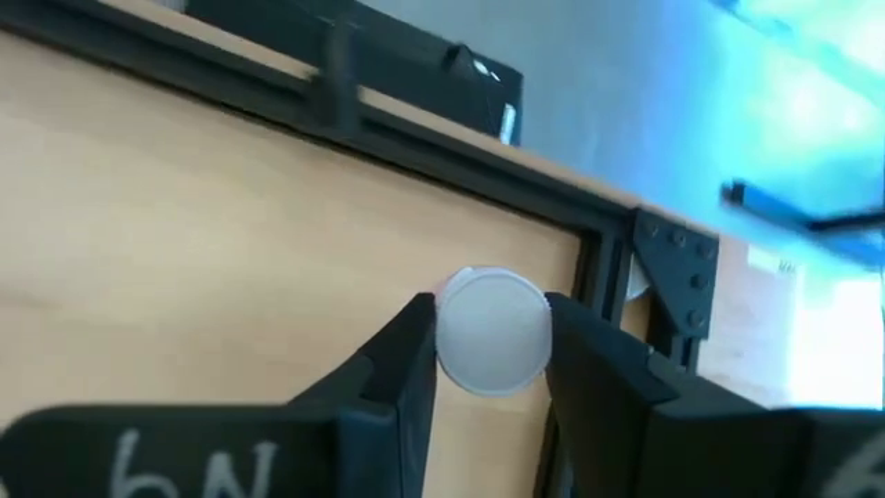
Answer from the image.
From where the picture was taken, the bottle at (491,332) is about 3.6in away.
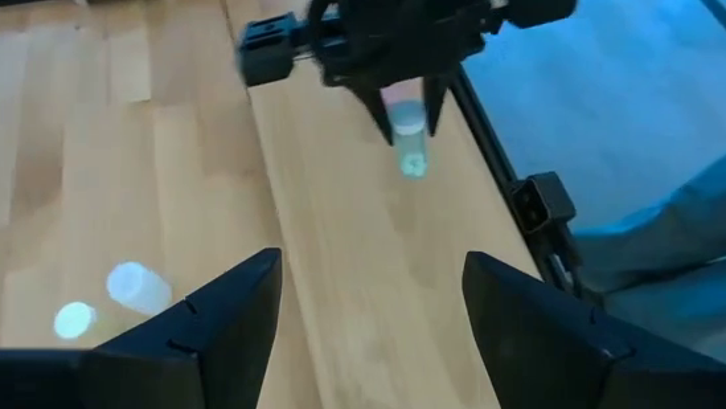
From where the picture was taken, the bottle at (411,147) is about 12.1in away.
